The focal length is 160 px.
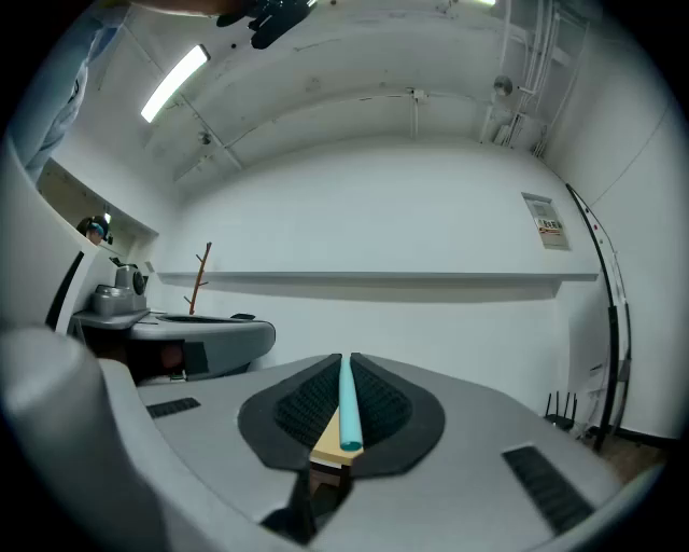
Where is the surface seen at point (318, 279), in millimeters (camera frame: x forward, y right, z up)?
(1241, -214, -52)

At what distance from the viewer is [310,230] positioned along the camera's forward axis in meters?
1.21

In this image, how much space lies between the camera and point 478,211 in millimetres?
959

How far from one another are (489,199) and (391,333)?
128.1 cm

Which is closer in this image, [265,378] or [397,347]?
[265,378]

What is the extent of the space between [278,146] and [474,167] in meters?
2.25

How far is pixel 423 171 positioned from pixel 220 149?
264.2cm

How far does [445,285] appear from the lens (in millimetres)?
1018

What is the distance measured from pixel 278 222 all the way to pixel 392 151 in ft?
4.28

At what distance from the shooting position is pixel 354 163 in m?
1.40

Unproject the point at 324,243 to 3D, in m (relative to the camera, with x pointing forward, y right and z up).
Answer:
(1.139, -0.151, 0.214)

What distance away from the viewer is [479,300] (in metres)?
0.92

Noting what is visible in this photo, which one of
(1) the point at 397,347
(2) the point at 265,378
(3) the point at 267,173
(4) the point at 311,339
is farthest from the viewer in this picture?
(3) the point at 267,173

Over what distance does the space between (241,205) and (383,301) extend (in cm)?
181.9

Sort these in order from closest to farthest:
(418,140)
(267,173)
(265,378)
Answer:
1. (265,378)
2. (418,140)
3. (267,173)

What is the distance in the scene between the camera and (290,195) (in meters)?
1.43

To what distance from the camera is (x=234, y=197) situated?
1714mm

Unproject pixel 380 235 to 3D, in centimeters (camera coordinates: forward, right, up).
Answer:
(106.3, 23.4, 25.3)

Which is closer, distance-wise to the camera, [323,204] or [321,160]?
[323,204]

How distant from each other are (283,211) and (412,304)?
4.296 ft

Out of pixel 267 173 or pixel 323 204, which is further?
pixel 267 173

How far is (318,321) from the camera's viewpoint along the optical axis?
1.12m

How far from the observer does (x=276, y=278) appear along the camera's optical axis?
133.1cm
